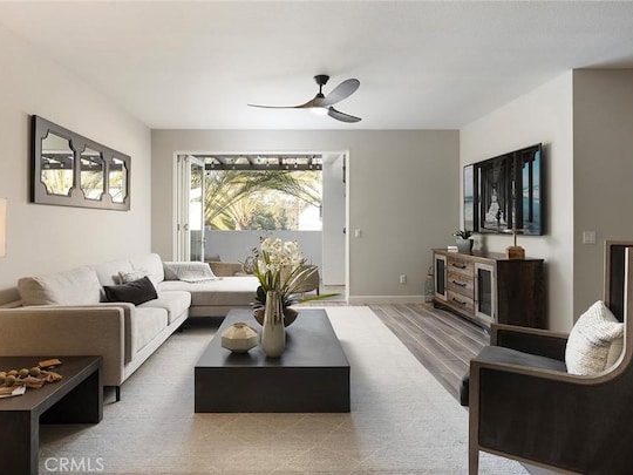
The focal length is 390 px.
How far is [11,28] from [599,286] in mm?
5349

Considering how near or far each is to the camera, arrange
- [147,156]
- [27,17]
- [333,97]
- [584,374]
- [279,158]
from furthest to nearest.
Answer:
1. [279,158]
2. [147,156]
3. [333,97]
4. [27,17]
5. [584,374]

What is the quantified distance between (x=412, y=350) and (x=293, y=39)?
2863 mm

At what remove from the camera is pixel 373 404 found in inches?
99.0

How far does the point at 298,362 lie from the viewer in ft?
7.82

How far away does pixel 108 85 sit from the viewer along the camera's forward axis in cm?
389

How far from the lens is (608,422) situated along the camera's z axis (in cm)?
151

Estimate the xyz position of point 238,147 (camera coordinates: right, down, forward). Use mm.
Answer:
(-1177, -1357, 5797)

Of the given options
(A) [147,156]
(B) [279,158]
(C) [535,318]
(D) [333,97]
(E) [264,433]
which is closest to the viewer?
(E) [264,433]

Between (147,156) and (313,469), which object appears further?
(147,156)

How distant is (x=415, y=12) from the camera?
265 cm

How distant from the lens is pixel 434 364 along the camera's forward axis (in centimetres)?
331

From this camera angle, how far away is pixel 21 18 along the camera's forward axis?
8.50ft

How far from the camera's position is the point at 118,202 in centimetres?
458

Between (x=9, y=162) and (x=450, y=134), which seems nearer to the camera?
(x=9, y=162)

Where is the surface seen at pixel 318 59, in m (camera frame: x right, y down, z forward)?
(0.01, -1.54, 3.36)

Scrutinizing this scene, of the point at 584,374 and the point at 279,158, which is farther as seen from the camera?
the point at 279,158

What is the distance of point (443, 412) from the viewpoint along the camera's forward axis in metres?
2.45

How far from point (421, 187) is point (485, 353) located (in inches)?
165

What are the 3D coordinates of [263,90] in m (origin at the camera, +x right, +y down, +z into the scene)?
(-0.57, -1.56, 4.12)

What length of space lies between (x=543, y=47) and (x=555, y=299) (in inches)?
92.5

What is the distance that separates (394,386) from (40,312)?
93.5 inches

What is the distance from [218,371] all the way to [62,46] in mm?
2848
